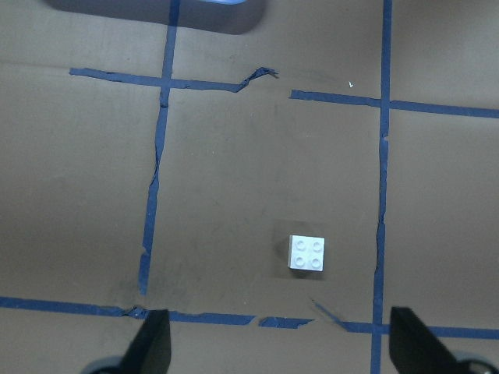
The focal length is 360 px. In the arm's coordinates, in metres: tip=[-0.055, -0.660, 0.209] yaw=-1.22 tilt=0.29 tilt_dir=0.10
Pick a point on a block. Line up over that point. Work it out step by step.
Block: pixel (306, 256)
Where the gripper would land: (249, 279)
Error right in the picture ≈ 0.054 m
Error up in the picture ≈ 0.022 m
Picture right, in the arm's axes = (cos(yaw), sin(yaw)) = (cos(-1.22), sin(-1.22)) = (0.344, -0.939)
Picture up, in the arm's axes = (-sin(yaw), cos(yaw)) = (0.939, 0.344)
Move = error right × picture right + error up × picture up = 0.054 × (0.344, -0.939) + 0.022 × (0.939, 0.344) = (0.039, -0.043) m
Target = tip + move = (-0.055, -0.660) + (0.039, -0.043) = (-0.016, -0.703) m
Length of the move = √(0.039² + (-0.043)²) = 0.058 m
Lined up to begin with (within 0.02 m)? 0.058 ≥ 0.02, so no
